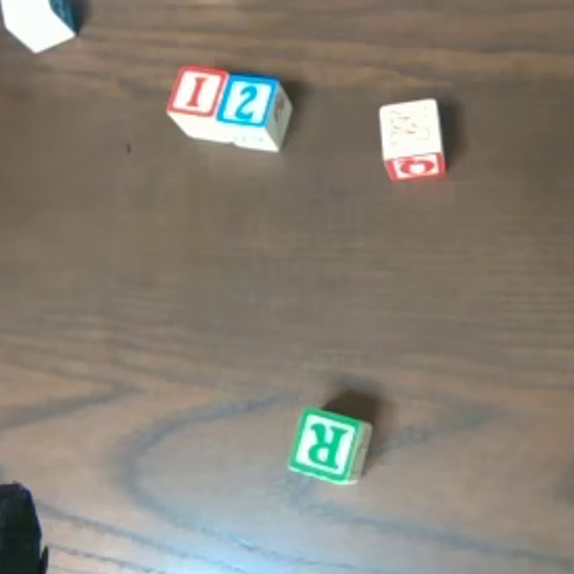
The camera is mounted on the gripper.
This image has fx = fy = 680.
Suppose the image is a map with north at the top. Is the green-edged cube at (330, 445) north of the red-edged block at (422, 165)?
Answer:
no
For a person facing the camera, which one is on their left, the green-edged cube at (330, 445) or the red-edged block at (422, 165)?
Answer:
the red-edged block
Suppose the camera faces due south. Is the red-edged block at (422, 165) on the west or east side of the green-edged cube at (330, 445)?
Answer:
west
